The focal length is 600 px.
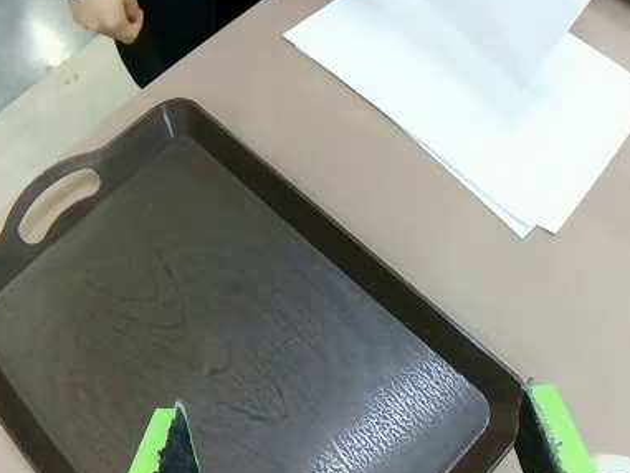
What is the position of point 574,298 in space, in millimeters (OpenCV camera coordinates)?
(205, 50, 441)

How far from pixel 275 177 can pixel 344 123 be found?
93 mm

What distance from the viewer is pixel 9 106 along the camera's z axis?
1693 mm

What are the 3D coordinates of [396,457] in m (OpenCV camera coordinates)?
(0.056, 0.154, 0.394)

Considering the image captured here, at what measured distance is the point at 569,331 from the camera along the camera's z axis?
1.411 feet

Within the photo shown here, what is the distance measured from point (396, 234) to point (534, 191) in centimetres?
12.7

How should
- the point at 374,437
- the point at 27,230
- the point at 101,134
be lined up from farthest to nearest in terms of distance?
the point at 101,134, the point at 27,230, the point at 374,437

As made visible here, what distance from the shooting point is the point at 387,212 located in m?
0.478

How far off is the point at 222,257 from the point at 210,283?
2.3cm

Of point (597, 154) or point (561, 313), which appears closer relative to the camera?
point (561, 313)

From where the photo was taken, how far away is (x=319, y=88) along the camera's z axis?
53.3 cm

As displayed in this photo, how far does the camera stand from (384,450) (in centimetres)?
39.6

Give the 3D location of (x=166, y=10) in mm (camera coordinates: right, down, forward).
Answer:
(-206, -310, 764)

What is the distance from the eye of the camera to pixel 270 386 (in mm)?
419

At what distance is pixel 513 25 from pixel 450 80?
115 mm

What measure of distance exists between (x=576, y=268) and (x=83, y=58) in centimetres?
171.7

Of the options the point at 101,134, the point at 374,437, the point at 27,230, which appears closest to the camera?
the point at 374,437

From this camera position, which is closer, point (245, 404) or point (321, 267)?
point (245, 404)

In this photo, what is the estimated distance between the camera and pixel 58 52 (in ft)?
5.824

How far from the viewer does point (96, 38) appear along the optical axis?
1786 millimetres

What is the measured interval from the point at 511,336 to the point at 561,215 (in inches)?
4.57

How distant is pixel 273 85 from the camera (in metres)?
0.536
